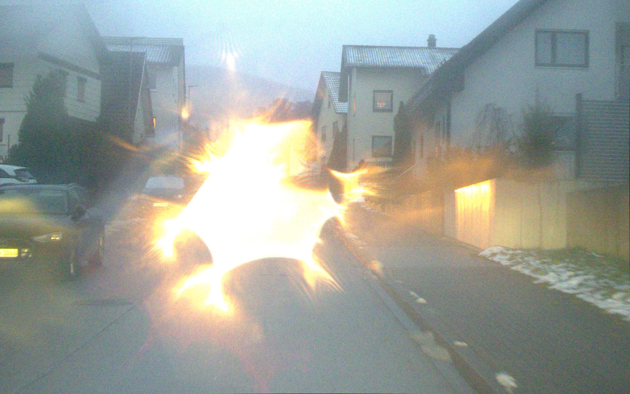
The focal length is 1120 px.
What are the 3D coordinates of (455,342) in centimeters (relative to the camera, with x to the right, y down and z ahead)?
(123, 129, 971)

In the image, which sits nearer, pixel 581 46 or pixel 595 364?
pixel 595 364

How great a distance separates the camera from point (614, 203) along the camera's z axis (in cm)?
1837

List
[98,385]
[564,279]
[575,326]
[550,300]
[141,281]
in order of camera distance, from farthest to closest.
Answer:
[141,281]
[564,279]
[550,300]
[575,326]
[98,385]

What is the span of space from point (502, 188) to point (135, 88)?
47.6 metres

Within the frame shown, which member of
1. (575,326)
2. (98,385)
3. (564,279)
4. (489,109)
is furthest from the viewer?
(489,109)

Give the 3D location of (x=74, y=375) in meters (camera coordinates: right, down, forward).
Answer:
(-1.80, 1.37, 8.48)

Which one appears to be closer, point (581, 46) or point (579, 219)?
point (579, 219)

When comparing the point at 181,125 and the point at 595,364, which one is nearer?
the point at 595,364

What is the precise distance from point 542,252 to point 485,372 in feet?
38.6

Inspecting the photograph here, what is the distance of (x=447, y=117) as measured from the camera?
40517mm

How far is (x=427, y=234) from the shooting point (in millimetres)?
27136

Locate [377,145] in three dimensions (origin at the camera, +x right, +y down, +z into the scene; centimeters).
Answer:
(395, -285, 6860)

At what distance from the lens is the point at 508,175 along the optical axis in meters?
24.2

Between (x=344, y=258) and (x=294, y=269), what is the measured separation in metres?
2.88

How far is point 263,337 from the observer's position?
34.5 ft

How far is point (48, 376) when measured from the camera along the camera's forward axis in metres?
8.33

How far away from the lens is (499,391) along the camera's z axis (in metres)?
7.69

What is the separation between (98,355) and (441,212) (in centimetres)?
1822

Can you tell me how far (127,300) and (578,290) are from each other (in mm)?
5659

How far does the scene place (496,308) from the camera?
1236 cm

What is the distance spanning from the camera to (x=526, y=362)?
862cm

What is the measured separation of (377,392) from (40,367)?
9.10ft
